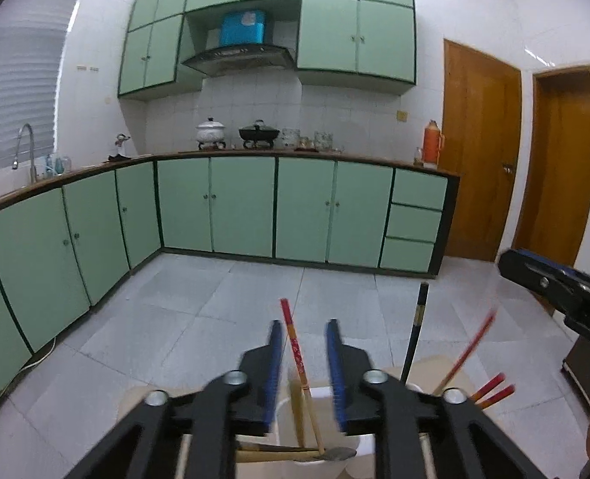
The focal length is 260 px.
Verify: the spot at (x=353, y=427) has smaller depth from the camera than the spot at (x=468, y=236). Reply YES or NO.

YES.

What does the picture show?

A robot gripper is near a white container of chopsticks and utensils, in a kitchen with green cabinets and wooden doors.

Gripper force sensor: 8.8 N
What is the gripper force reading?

8.8 N

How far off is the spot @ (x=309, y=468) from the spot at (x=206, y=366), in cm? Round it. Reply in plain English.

Looks like 96 cm.

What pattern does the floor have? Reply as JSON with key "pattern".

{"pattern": "tiled"}

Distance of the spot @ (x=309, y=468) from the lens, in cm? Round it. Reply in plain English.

Close to 16 cm.

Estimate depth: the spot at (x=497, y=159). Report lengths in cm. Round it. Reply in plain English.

I'd estimate 181 cm.

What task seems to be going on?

The gripper seems to be reaching for chopsticks and other utensils in a white container.

